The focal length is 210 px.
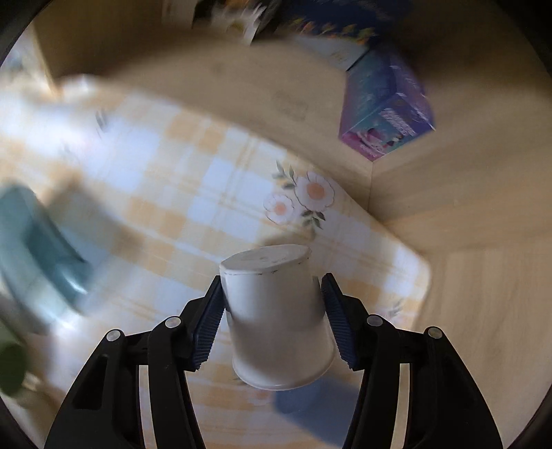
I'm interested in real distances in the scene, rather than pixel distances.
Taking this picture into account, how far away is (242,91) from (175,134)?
0.110 meters

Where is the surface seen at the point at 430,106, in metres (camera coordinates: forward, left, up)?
(0.167, -0.185, 0.144)

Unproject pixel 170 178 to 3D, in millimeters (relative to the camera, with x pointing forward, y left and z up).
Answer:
(146, 77, 39)

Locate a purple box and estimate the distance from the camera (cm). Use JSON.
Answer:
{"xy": [386, 114], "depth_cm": 18.2}

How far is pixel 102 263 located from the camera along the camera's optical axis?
0.387ft

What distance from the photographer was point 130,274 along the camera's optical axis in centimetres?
12.6

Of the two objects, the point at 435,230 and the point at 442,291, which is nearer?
the point at 435,230

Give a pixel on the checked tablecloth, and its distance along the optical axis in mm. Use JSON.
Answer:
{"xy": [207, 193], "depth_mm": 155}

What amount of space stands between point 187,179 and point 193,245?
0.050m

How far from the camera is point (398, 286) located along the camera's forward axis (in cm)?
21.1

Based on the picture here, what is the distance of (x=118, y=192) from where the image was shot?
12.9 centimetres

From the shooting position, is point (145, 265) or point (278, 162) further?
point (278, 162)

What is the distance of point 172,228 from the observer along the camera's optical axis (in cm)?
14.2

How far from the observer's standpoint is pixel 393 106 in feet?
0.553

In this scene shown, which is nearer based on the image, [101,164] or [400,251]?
[101,164]

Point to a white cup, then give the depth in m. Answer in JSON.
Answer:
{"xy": [276, 318], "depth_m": 0.089}

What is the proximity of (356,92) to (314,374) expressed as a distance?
30.6 cm

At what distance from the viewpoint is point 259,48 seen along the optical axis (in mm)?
229

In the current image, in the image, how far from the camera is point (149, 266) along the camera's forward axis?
0.132 m

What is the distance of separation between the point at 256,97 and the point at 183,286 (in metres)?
0.211
